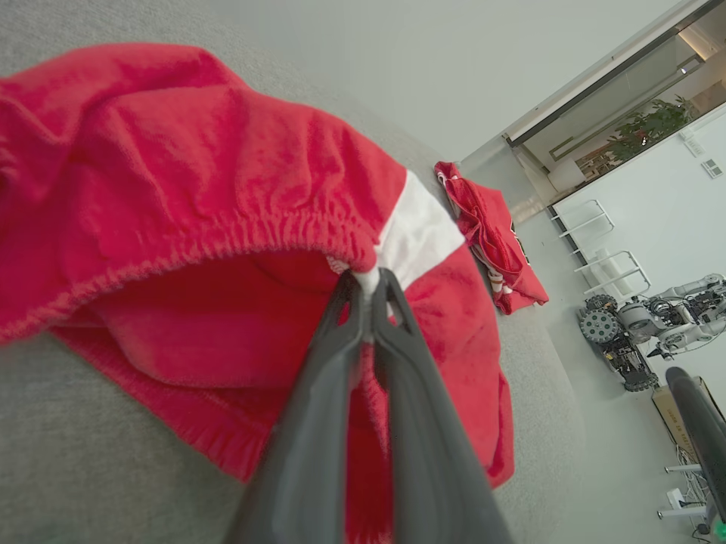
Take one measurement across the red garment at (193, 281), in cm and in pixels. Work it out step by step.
True size ≈ 10.2 cm
Edges: (145, 404), (268, 96)
Apparent size = sqrt((268 - 145)^2 + (404 - 96)^2) = 332 px
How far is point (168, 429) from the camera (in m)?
0.119
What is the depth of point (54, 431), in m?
0.098
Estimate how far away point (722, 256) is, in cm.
256.7
